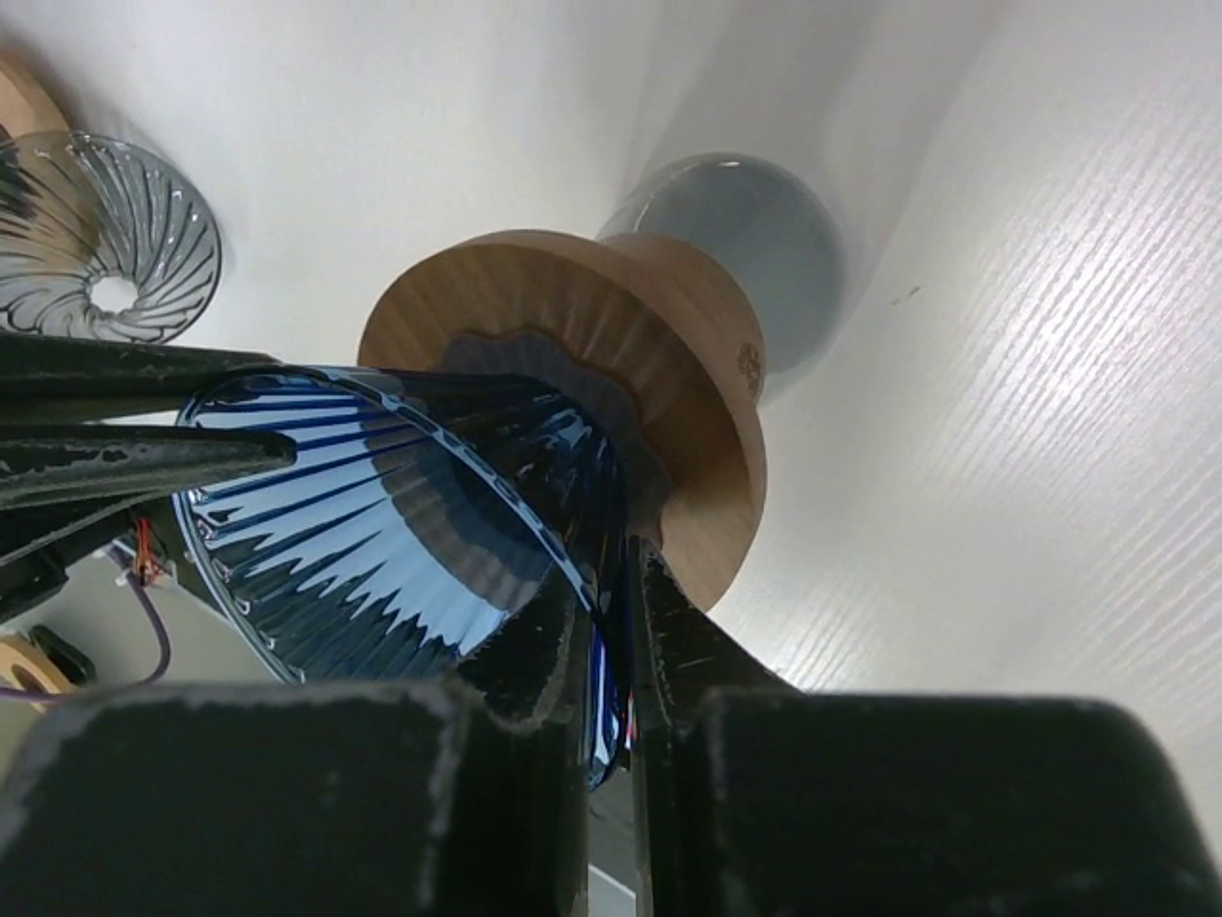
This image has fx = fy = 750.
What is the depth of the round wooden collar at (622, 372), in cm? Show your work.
Real span ≈ 7.9 cm
Opposite edges: (449, 248), (765, 475)
Apparent span = sqrt((765 - 449)^2 + (475 - 248)^2) = 389 px
Distance = focal length * real span / apparent span = 750 * 7.9 / 389 = 15.2 cm
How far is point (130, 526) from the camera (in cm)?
54.8
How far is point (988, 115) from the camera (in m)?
0.22
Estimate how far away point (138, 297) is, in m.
0.41
